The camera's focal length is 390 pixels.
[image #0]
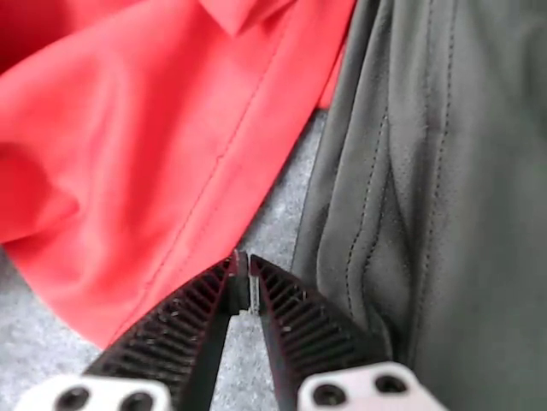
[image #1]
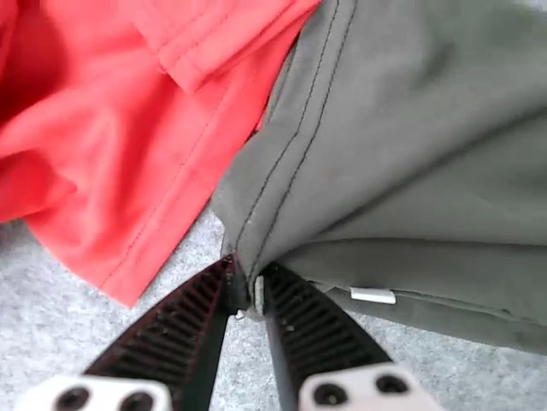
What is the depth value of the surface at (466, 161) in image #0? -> The camera is 11.7 cm from the surface at (466, 161) in image #0.
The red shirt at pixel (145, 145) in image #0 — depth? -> That's 10.6 cm.
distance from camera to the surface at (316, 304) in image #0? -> Depth: 9.6 cm.
